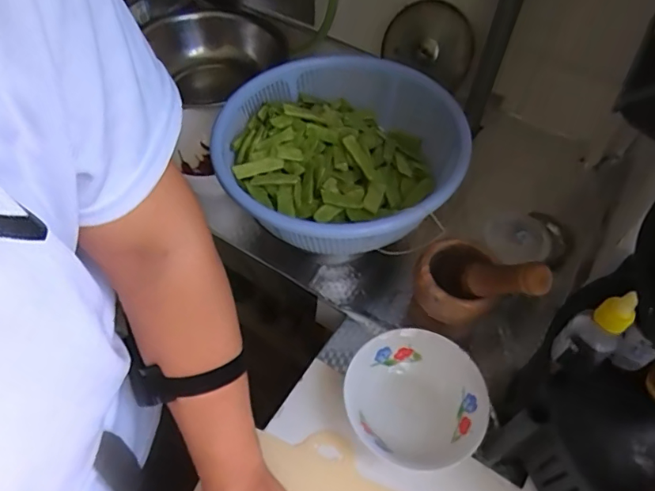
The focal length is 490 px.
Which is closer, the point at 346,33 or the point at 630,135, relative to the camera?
the point at 630,135

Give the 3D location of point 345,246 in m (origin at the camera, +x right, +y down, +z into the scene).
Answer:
(0.020, 0.001, 0.555)

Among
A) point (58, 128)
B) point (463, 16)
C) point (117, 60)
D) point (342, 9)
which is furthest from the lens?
point (342, 9)

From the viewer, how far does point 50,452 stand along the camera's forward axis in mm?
315

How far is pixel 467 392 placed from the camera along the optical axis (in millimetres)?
563

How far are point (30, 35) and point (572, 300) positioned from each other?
554 millimetres

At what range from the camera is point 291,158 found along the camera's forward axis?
2.017 feet

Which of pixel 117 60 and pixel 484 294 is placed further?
pixel 484 294

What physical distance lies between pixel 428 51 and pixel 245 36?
12.62 inches

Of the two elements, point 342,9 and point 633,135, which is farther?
point 342,9

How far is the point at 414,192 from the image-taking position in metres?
0.634

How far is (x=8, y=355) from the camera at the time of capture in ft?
0.812

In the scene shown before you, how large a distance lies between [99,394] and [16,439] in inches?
2.42

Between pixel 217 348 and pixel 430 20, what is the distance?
0.641 m

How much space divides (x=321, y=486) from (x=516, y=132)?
0.682 m

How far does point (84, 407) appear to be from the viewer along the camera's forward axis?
33.0cm

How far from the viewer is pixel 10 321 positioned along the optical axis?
0.784 feet

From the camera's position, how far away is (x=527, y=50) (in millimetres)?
850

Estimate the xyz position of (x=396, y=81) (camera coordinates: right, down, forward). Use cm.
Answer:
(8.9, -21.1, 63.7)

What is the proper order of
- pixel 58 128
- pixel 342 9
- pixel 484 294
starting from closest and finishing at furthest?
pixel 58 128, pixel 484 294, pixel 342 9

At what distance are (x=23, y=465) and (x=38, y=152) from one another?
0.617 ft

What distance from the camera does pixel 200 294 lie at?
0.387 meters

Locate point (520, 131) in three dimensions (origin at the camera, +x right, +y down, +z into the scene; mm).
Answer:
(347, -204, 889)
